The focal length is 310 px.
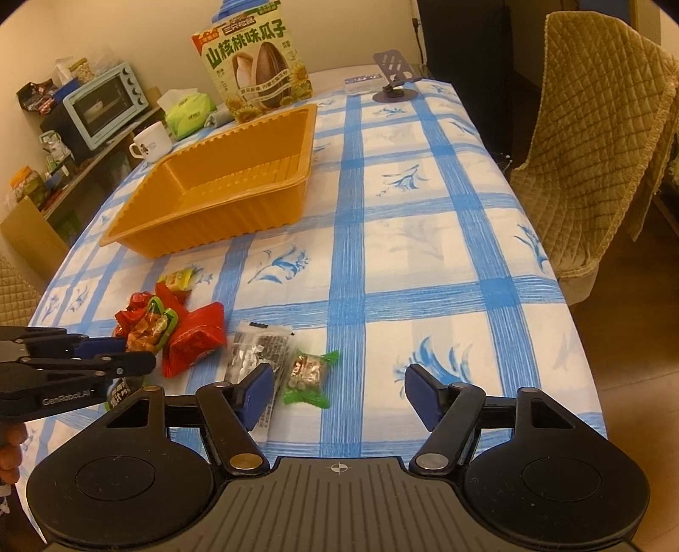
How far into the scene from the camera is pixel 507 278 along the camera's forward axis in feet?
0.739

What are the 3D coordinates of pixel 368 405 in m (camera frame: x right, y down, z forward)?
(0.019, 0.072, 0.195)

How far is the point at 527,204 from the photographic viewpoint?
72.4 cm

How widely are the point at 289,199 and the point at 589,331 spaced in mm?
1122

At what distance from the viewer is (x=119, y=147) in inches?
42.55

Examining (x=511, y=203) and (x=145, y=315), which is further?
(x=511, y=203)

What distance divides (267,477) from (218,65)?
70.7 centimetres

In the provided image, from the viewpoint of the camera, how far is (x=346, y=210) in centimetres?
32.0

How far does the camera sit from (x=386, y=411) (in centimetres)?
19.0

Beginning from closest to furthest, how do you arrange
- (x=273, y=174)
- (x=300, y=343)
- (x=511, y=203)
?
(x=300, y=343), (x=511, y=203), (x=273, y=174)

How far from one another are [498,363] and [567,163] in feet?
2.417

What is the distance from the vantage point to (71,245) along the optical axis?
3.428 feet

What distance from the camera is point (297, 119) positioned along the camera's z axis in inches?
15.45

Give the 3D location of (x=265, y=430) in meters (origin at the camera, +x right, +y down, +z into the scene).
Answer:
(-0.049, 0.091, 0.193)

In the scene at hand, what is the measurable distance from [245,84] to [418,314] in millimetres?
615

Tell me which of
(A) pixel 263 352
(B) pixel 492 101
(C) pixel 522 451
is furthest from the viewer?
(B) pixel 492 101

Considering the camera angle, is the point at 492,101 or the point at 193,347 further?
the point at 492,101

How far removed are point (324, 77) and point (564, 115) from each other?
648mm

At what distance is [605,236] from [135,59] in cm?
193.9

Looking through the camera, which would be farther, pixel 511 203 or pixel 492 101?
pixel 492 101

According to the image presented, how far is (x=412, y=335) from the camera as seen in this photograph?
0.219 m

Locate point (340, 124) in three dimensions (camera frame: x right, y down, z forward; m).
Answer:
(0.002, -0.278, 0.471)

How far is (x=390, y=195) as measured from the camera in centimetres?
32.0
